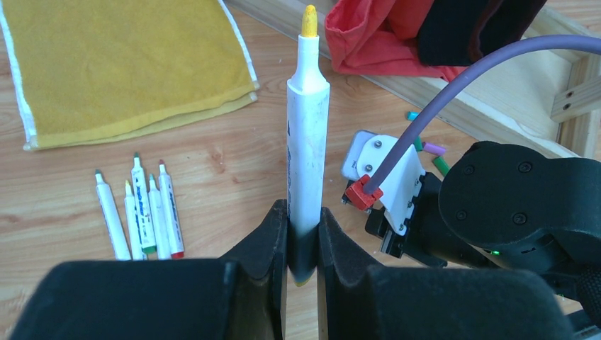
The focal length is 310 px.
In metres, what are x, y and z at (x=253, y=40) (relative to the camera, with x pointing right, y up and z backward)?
(-0.070, 0.177, -0.408)

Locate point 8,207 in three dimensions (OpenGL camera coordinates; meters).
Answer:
(-0.303, -0.035, -0.309)

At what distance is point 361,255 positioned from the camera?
85 mm

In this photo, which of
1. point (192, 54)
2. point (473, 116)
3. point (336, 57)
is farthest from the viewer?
point (473, 116)

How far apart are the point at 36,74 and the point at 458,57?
46.5 cm

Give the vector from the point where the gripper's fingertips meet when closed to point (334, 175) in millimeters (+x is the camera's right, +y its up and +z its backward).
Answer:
(36, 16, -237)

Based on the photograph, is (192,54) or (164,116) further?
(192,54)

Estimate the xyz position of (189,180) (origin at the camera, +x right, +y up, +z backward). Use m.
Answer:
(-0.134, -0.008, -0.350)

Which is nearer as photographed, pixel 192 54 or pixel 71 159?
pixel 71 159

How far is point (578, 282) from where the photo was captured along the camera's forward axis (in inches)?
6.21

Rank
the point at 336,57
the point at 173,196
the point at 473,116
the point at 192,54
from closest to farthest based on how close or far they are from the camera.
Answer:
the point at 336,57 → the point at 173,196 → the point at 192,54 → the point at 473,116

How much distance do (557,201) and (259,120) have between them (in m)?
0.31

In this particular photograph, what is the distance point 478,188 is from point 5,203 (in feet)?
1.40

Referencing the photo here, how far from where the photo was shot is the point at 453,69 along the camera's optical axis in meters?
0.41

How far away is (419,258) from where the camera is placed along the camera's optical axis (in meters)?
0.26

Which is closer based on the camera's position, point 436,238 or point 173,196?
point 436,238

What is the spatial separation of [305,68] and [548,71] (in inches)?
23.26

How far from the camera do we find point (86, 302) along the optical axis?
1.25 inches

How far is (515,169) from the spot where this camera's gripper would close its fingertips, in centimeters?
10.7

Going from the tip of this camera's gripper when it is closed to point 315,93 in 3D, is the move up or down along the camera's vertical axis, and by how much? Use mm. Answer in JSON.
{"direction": "up", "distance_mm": 40}

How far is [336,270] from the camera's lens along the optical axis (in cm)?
6.9

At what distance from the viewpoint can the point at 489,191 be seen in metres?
0.16

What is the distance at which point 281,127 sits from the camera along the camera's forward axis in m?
0.39

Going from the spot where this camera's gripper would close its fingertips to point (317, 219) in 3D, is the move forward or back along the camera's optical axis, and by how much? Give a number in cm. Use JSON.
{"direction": "back", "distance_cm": 3.5}

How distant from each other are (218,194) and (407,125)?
0.27 metres

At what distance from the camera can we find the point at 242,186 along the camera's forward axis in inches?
14.20

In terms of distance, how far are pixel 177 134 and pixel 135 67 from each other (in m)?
0.09
